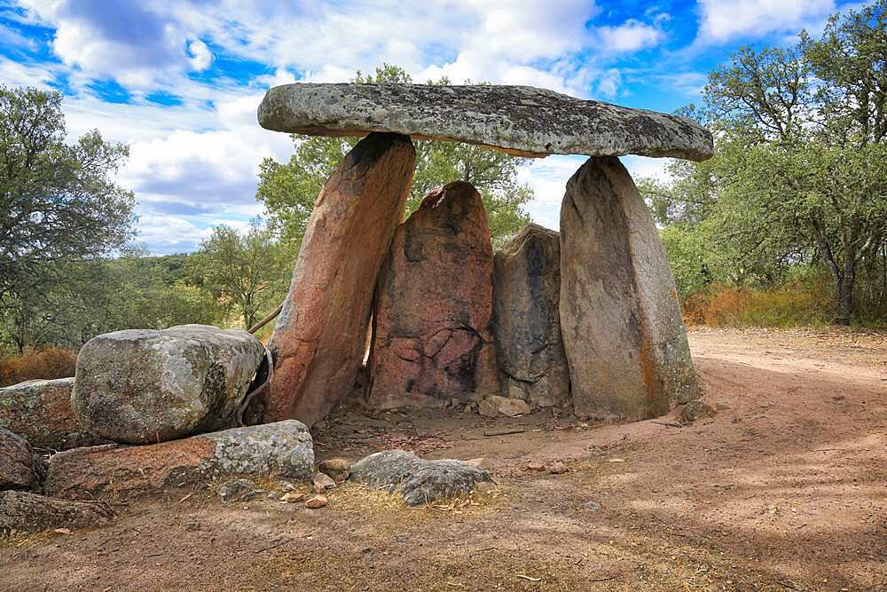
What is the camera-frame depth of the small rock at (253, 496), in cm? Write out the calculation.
Edges: (240, 499), (267, 491)
Physical size across the view ≈ 17.9 cm
Size in pixels = sqrt((267 - 240)^2 + (499 - 491)^2) = 28 px
Focal length ≈ 590 px
Distance = focal length * physical size / size in pixels = 590 * 17.9 / 28 = 377.2 cm
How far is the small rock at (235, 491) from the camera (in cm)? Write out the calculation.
Edges: (219, 495), (252, 481)
Physical size across the view ≈ 23.1 cm
Size in pixels = sqrt((252 - 219)^2 + (495 - 481)^2) = 36 px
Distance = focal length * physical size / size in pixels = 590 * 23.1 / 36 = 378.6 cm
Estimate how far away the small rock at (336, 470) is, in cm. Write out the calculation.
Edges: (318, 468), (349, 468)
Physical size across the view ≈ 23.1 cm
Size in pixels = 349 - 318 = 31 px
Distance = focal length * physical size / size in pixels = 590 * 23.1 / 31 = 439.6 cm
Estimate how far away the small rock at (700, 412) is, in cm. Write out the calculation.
Edges: (680, 416), (714, 407)
Physical size across the view ≈ 33.9 cm
Size in pixels = sqrt((714 - 680)^2 + (416 - 407)^2) = 35 px
Distance = focal length * physical size / size in pixels = 590 * 33.9 / 35 = 571.5 cm
